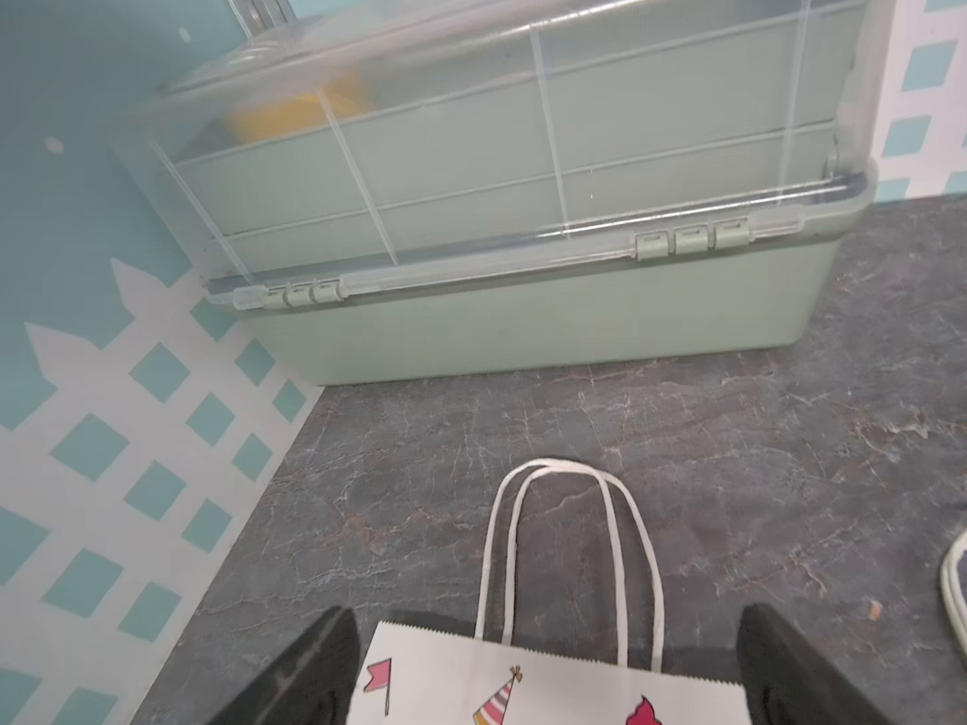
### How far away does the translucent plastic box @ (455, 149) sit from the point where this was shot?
9.2 inches.

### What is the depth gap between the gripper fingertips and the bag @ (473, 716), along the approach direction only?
2.2 inches.

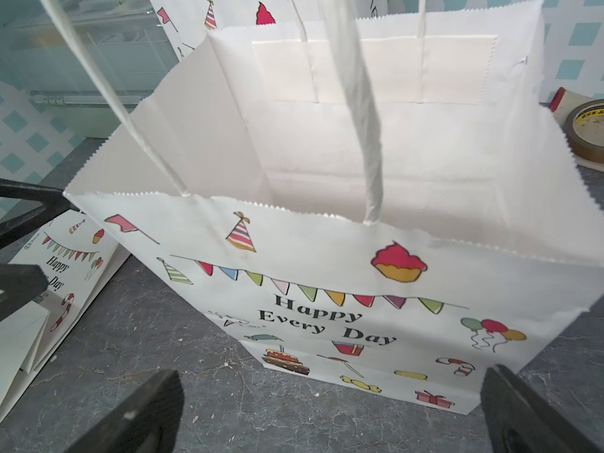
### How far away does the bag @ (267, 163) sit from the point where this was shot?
12.0 inches.

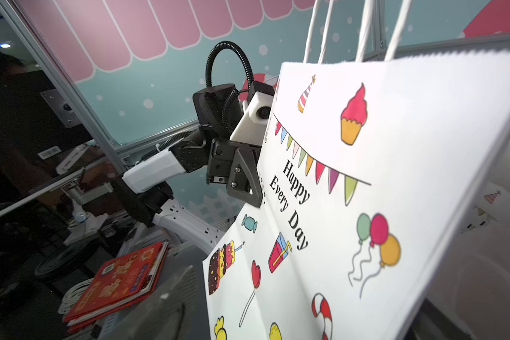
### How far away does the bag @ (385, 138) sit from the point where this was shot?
2.8 inches.

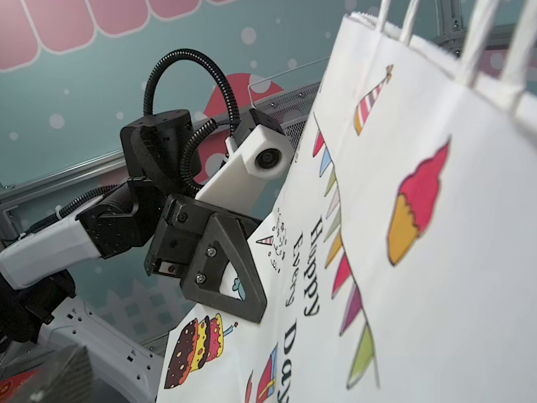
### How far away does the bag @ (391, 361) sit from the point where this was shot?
3.3 inches.

